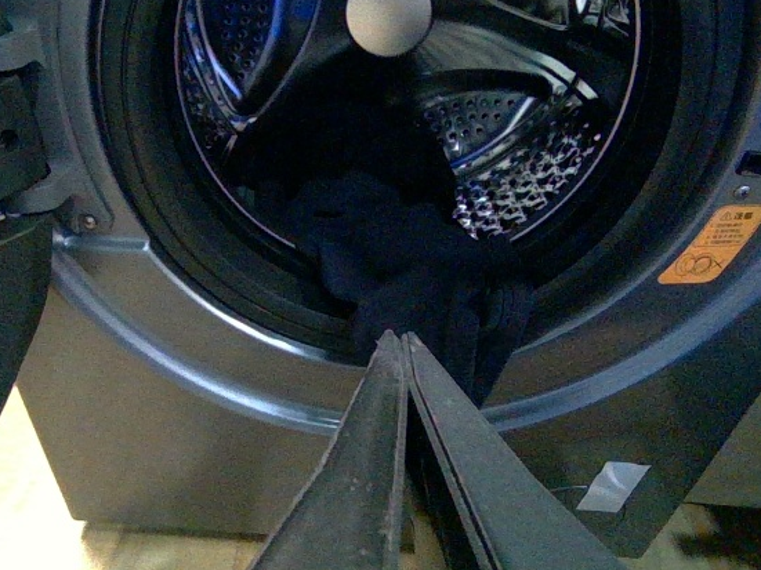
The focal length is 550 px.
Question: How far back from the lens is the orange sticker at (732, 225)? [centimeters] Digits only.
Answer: 35.0

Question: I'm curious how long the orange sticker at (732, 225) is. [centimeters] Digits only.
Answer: 6.5

